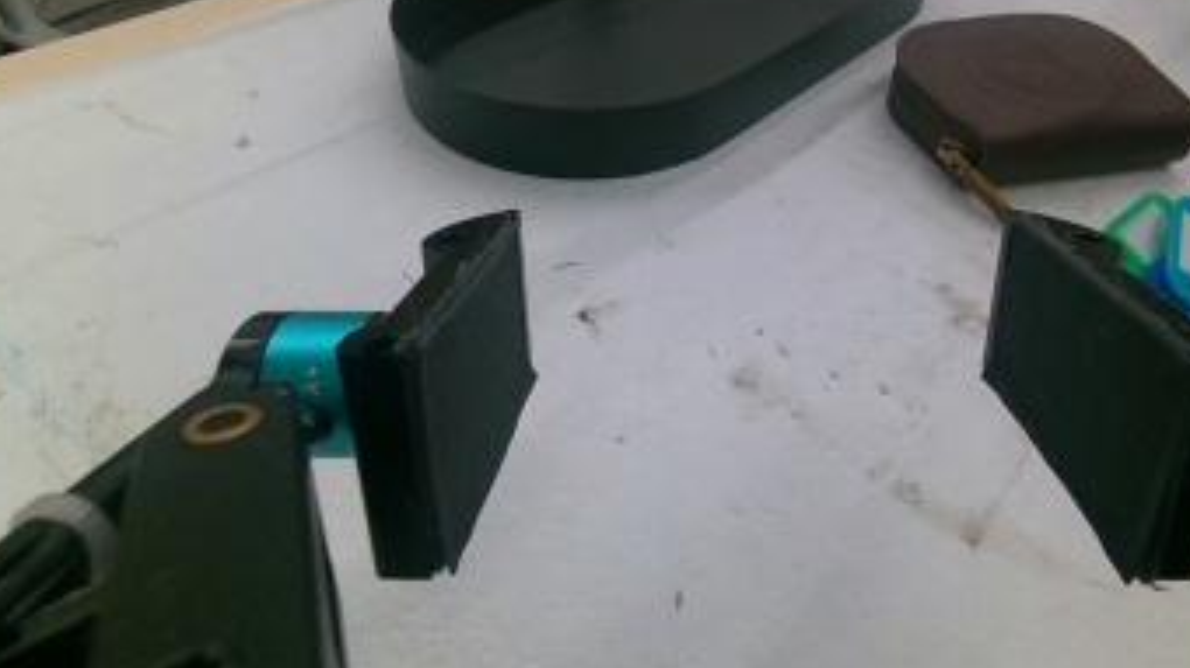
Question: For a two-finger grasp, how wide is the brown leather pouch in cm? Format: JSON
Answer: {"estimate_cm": 11.1}

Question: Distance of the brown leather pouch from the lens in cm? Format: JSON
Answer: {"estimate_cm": 28.8}

